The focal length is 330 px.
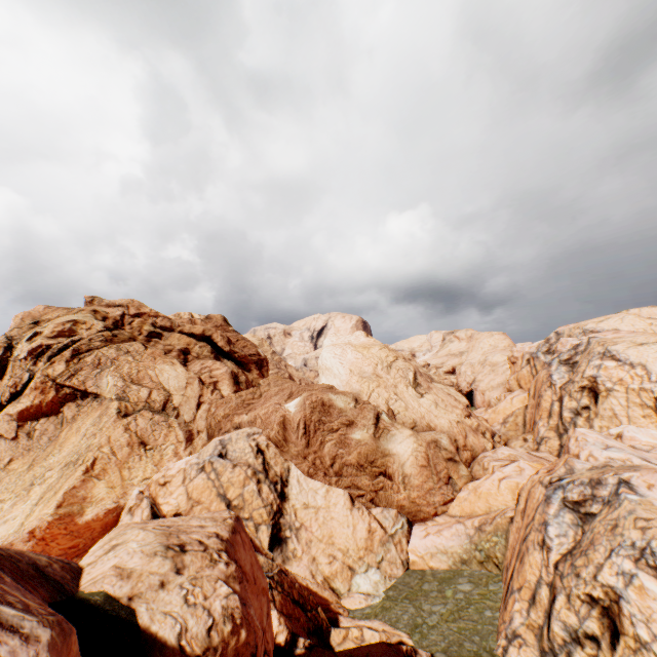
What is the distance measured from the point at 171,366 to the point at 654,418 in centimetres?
4582

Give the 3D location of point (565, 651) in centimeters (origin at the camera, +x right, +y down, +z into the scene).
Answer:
(903, 1232, 1254)

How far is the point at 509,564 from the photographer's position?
19.4 metres

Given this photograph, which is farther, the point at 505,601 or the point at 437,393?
the point at 437,393

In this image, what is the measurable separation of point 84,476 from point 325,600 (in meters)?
21.4

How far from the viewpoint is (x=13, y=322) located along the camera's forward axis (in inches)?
1391

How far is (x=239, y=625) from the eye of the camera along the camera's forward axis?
573 centimetres

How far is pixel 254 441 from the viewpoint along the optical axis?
28109 mm

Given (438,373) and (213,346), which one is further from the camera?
(438,373)

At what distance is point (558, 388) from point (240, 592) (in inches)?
1546

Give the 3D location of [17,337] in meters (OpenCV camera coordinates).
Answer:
(-31.93, 0.90, 33.78)

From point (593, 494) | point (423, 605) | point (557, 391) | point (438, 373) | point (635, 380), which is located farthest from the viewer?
point (438, 373)

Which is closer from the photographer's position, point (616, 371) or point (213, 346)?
point (616, 371)

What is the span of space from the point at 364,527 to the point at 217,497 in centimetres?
1148

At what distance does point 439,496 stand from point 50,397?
120 ft

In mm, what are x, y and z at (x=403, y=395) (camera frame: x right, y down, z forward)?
(8391, 7477, 36531)

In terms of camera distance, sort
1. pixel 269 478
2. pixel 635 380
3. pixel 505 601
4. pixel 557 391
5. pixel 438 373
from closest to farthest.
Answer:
1. pixel 505 601
2. pixel 269 478
3. pixel 635 380
4. pixel 557 391
5. pixel 438 373

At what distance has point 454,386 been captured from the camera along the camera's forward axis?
7481 cm

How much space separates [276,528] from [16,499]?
2067 centimetres

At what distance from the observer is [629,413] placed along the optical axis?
28.5 metres

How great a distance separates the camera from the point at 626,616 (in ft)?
36.3

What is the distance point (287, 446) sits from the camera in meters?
28.9

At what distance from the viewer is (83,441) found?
29078 millimetres
